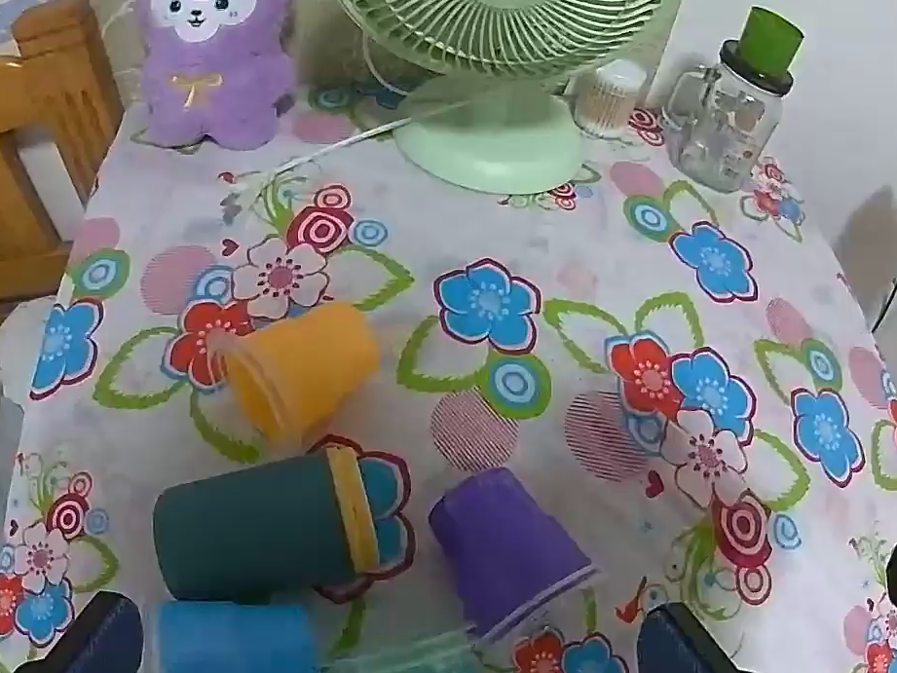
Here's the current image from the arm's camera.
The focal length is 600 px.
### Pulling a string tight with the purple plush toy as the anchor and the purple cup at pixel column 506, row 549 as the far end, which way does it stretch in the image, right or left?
right

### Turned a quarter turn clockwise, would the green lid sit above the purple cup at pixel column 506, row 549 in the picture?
no

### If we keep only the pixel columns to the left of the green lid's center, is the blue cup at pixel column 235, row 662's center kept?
yes

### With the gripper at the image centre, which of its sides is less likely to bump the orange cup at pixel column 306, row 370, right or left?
right

